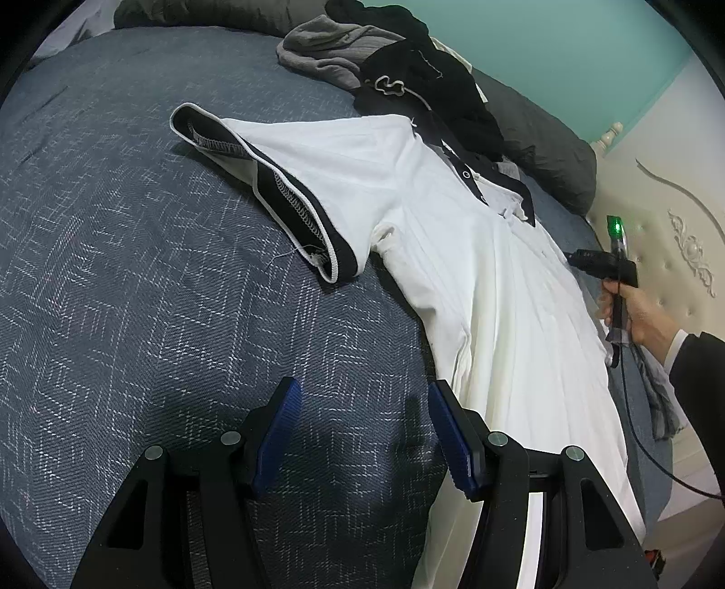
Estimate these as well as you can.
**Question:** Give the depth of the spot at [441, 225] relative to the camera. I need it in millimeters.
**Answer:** 219 mm

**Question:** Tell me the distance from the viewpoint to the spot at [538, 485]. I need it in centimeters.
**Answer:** 5.9 cm

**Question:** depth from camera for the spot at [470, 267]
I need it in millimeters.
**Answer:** 212 mm

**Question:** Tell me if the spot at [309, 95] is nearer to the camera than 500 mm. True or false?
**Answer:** True

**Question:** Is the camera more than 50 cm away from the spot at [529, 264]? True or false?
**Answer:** False

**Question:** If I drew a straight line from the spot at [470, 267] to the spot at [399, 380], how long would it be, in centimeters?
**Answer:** 12.1 cm

